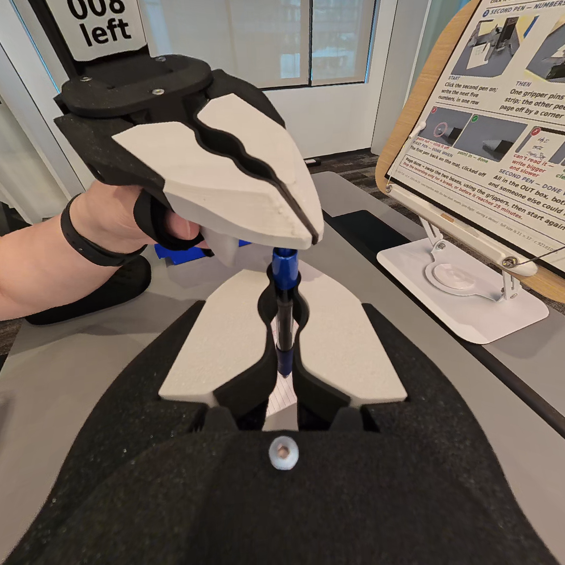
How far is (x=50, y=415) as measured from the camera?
0.292 m

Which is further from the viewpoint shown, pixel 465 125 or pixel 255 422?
pixel 465 125

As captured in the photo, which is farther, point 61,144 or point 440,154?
point 61,144

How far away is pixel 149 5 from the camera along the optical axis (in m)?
1.907

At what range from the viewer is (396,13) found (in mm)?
2483

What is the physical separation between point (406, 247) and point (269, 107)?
451mm

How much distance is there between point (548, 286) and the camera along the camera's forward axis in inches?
9.05

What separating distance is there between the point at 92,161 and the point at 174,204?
37 millimetres

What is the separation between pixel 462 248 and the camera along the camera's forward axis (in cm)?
63.9

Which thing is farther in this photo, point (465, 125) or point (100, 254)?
point (465, 125)

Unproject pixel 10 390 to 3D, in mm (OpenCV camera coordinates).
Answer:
(-340, 135, 317)

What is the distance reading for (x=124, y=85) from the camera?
11.8 cm

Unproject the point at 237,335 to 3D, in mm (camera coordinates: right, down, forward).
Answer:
(-14, 17, 80)

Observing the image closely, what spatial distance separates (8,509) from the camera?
0.762ft

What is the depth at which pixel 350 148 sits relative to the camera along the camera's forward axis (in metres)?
3.230

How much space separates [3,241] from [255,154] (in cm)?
34.1

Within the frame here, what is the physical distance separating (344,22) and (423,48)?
876 mm
